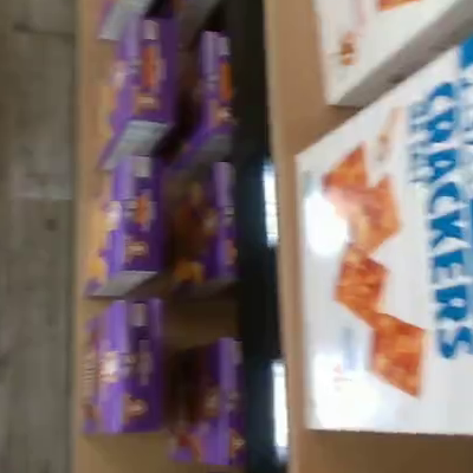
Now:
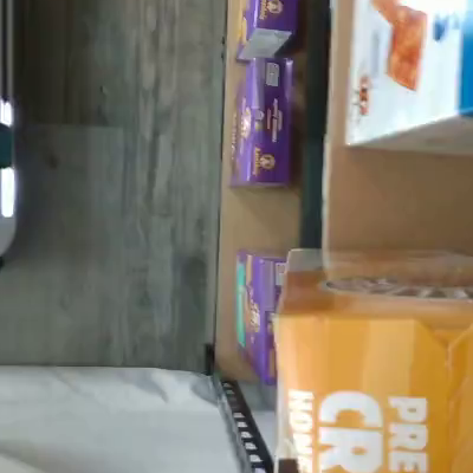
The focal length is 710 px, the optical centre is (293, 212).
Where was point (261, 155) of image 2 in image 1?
[132, 401]
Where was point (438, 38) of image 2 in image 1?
[446, 355]
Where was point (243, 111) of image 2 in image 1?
[103, 354]
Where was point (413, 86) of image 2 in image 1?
[414, 393]
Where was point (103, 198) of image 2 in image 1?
out of view
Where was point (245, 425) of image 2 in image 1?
out of view
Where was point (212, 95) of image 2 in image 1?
[56, 333]
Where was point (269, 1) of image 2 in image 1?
[132, 246]
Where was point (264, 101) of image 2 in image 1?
[131, 343]
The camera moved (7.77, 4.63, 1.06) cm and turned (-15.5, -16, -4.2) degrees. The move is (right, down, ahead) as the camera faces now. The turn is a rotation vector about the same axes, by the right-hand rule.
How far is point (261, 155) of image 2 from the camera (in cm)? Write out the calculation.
Match in image 1: (132, 401)
Lens distortion: small
With the camera's turn undone = (132, 401) rotated by (15.5, 16, 4.2) degrees = (330, 197)
Parallax in x = 330 − 261 = 69 px
Pixels from centre = 330 − 293 = 37 px
Depth = (focal length × move right − pixels from centre × move ahead) ÷ parallax = (710 × 7.77 − 37 × 1.06) ÷ 69 = (5516.7 − 39.22) ÷ 69 = 5477.48 ÷ 69 = 79.4 cm
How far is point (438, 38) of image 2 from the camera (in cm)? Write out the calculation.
Match in image 1: (446, 355)
Lens distortion: small
With the camera's turn undone = (446, 355) rotated by (15.5, 16, 4.2) degrees = (663, 184)
Parallax in x = 663 − 438 = 225 px
Pixels from centre = 663 − 293 = 370 px
Depth = (focal length × move right − pixels from centre × move ahead) ÷ parallax = (710 × 7.77 − 370 × 1.06) ÷ 225 = (5516.7 − 392.2) ÷ 225 = 5124.5 ÷ 225 = 22.8 cm
